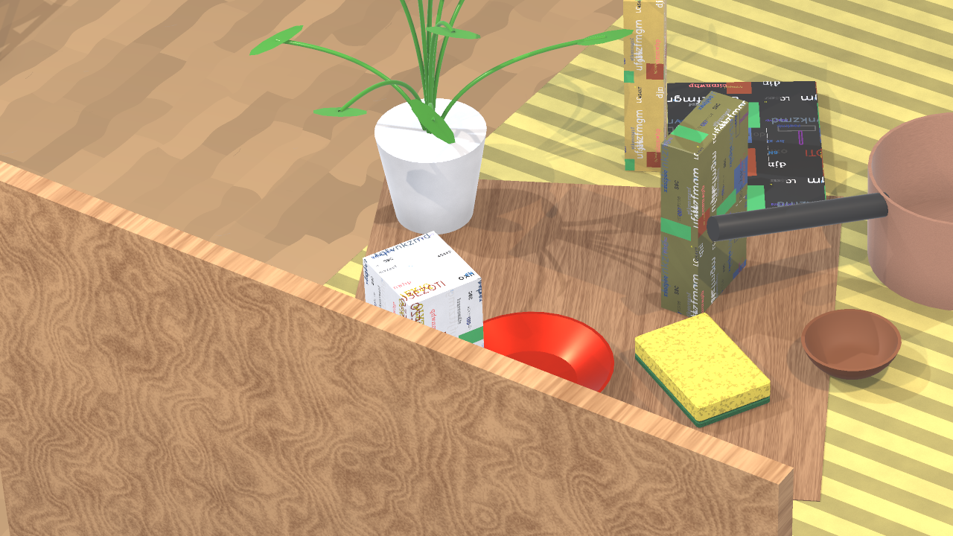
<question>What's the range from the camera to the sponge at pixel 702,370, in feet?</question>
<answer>10.1 feet.</answer>
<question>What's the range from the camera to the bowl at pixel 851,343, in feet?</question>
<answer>10.3 feet.</answer>
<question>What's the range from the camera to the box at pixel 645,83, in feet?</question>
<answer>10.8 feet.</answer>
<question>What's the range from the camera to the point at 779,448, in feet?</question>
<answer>9.9 feet.</answer>
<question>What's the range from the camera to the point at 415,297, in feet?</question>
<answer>9.5 feet.</answer>
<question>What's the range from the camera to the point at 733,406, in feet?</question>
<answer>10.0 feet.</answer>
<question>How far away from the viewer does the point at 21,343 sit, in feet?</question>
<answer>9.2 feet.</answer>
